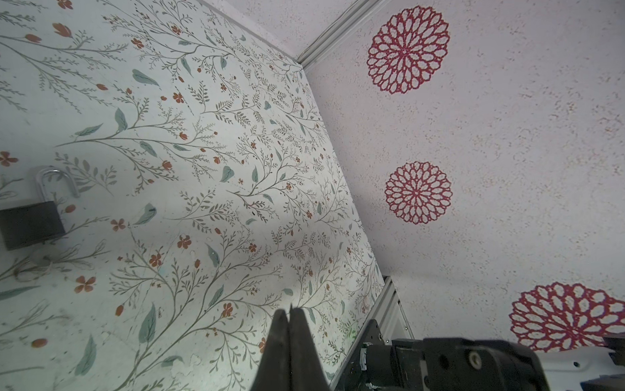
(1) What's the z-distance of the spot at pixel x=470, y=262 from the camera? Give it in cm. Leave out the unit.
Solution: 64.3
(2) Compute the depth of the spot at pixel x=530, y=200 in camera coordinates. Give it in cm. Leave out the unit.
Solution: 56.6
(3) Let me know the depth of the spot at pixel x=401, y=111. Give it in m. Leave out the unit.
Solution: 0.675
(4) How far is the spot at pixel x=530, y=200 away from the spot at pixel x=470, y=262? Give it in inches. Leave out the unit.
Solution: 7.5
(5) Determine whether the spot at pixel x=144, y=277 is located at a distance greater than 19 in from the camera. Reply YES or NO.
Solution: NO
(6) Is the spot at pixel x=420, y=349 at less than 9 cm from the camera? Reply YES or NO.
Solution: NO
